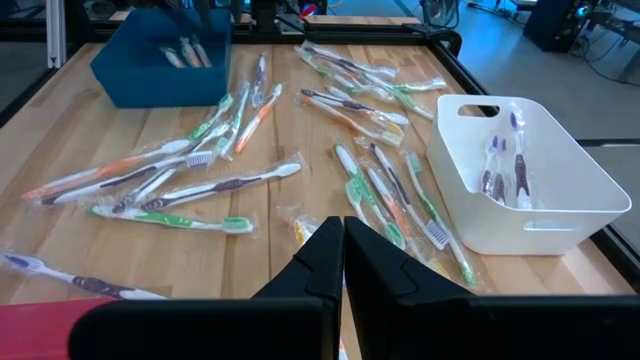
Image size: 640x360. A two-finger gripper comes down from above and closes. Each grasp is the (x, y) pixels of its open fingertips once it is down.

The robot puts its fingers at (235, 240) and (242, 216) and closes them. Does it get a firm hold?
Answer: Yes

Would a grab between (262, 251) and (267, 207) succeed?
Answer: No

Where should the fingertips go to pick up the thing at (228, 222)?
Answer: [[234, 241], [240, 215]]

